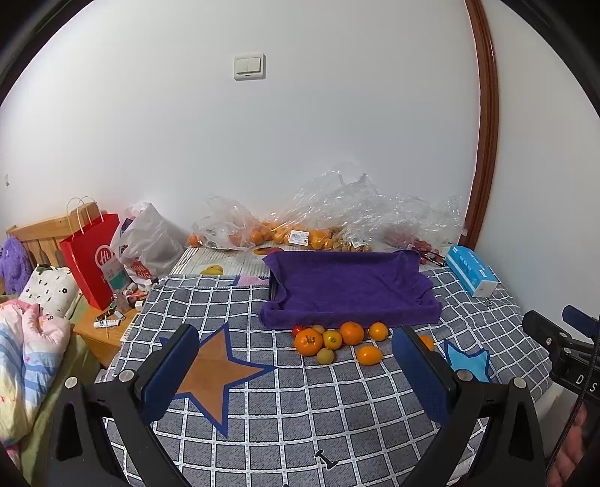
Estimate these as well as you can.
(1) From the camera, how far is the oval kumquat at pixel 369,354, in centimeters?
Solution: 31.3 cm
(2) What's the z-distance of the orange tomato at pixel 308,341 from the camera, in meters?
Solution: 0.321 m
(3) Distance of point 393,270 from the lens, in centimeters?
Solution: 52.3 cm
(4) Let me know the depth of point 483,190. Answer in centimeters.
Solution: 58.6 cm
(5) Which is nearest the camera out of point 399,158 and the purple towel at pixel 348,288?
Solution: the purple towel at pixel 348,288
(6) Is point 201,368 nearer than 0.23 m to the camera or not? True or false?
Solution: false
